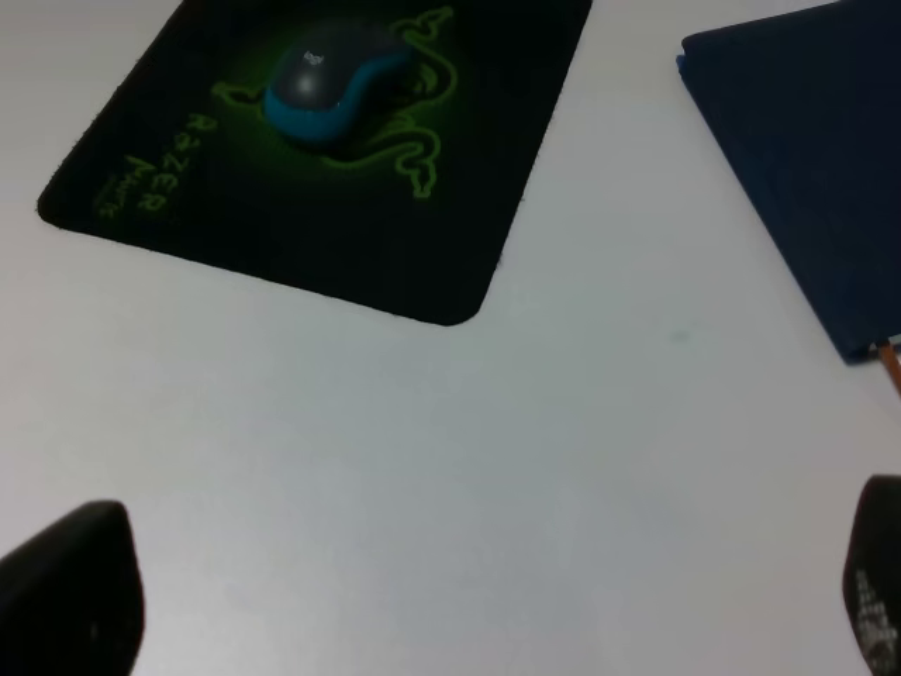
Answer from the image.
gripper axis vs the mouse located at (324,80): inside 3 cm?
no
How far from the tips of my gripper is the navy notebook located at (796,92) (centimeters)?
41.4
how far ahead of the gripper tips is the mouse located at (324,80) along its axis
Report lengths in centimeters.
36.5
